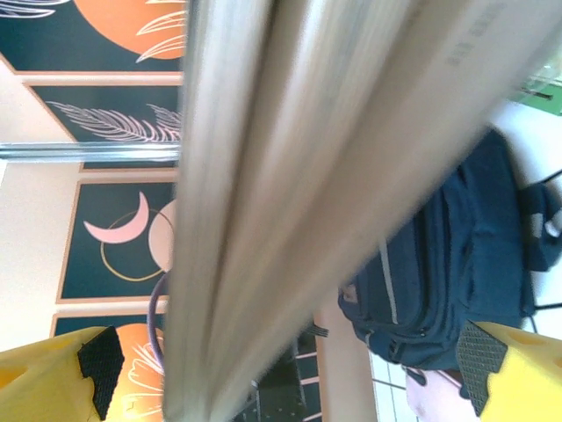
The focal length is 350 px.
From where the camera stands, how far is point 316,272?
0.252 feet

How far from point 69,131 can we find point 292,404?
2.861ft

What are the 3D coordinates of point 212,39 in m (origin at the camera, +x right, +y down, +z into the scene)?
(-0.012, -0.032, 0.063)

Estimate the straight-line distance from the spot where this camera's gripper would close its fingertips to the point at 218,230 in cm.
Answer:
3.9

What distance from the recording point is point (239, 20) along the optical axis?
63 mm

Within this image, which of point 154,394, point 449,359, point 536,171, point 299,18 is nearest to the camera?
point 299,18

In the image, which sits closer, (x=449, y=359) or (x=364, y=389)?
(x=449, y=359)

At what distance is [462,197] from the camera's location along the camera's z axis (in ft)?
1.060

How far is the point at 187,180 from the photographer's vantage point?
0.233 feet

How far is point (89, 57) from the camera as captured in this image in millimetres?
670

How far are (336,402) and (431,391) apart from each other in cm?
38.9

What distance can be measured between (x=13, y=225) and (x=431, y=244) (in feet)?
3.245

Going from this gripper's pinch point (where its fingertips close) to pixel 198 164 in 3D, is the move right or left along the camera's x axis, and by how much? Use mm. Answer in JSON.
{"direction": "left", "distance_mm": 19}

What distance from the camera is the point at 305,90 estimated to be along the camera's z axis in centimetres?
6.7

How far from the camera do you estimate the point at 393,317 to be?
1.379 feet

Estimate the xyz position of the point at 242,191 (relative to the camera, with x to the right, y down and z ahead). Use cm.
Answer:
(-0.8, -0.5, 7.5)

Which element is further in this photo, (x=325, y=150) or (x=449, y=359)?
(x=449, y=359)

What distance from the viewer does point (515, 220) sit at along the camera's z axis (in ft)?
0.977

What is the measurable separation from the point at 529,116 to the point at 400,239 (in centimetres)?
17.0

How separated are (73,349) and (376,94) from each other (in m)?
0.085

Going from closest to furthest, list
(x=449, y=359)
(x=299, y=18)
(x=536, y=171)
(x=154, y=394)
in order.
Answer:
1. (x=299, y=18)
2. (x=536, y=171)
3. (x=449, y=359)
4. (x=154, y=394)

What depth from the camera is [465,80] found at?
0.070 meters

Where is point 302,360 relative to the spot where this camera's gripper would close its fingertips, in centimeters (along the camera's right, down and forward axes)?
(4.8, 30.2, 70.8)

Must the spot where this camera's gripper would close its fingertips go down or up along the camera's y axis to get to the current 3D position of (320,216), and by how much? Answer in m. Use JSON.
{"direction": "up", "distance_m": 0.034}

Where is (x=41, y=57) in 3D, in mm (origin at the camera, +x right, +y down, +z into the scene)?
(-461, -302, 661)

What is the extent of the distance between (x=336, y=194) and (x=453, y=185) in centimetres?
30.0
